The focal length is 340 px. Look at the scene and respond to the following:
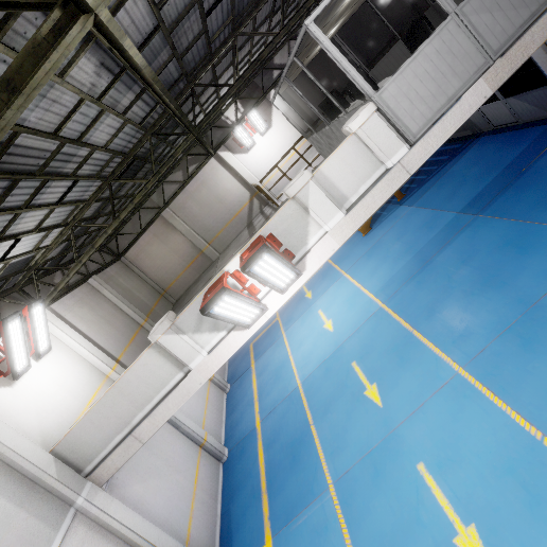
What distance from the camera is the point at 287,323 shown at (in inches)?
640

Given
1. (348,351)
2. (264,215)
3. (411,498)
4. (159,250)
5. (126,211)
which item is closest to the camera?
(411,498)

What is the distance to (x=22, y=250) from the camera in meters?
8.82

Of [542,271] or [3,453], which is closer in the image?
[3,453]

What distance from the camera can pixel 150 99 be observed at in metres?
8.14

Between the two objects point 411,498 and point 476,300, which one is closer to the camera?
point 411,498

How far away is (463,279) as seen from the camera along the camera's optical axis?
9529 millimetres

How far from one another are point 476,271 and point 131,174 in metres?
11.5

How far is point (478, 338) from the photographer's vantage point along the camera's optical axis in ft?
26.0

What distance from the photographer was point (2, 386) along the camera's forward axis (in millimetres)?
7899

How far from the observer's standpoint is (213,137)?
16983 mm

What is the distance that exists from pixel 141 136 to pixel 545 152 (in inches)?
481

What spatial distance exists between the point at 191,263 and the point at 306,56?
39.8ft

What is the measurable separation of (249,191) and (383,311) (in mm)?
9929

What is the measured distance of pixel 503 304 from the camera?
8044 mm

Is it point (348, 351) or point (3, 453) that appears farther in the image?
point (348, 351)

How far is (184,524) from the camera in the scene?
9182 mm

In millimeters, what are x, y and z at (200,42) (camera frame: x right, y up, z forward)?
(-1844, 5828, 8103)

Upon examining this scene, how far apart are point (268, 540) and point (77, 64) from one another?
416 inches

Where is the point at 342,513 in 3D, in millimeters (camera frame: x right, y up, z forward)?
(1404, -4946, 7471)

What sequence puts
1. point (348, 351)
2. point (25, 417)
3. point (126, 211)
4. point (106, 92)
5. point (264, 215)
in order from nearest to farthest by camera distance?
point (106, 92), point (25, 417), point (126, 211), point (348, 351), point (264, 215)

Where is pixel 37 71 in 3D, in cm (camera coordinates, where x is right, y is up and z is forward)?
(-199, 171, 263)

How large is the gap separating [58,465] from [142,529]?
2.40 metres
